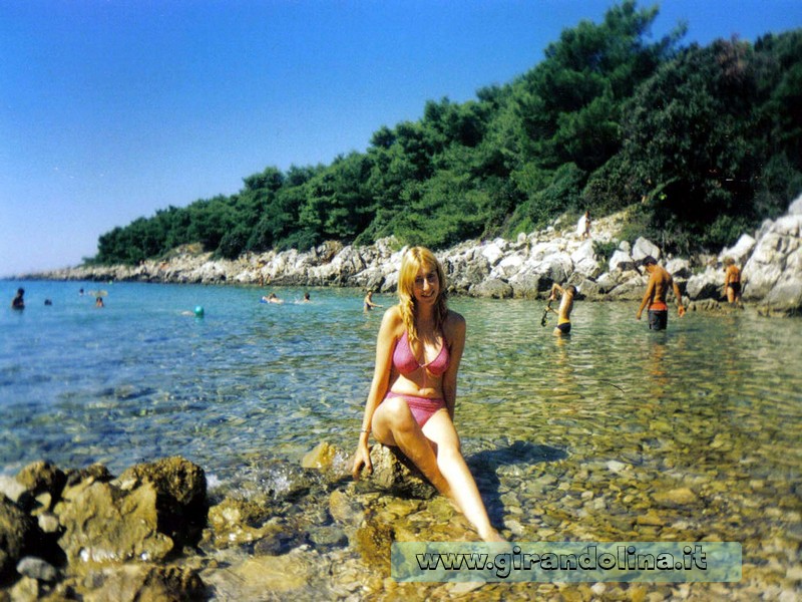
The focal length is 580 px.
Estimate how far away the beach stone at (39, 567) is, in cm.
303.3
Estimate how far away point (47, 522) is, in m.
3.41
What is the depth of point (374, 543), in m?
3.46
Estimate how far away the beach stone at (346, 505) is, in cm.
391.8
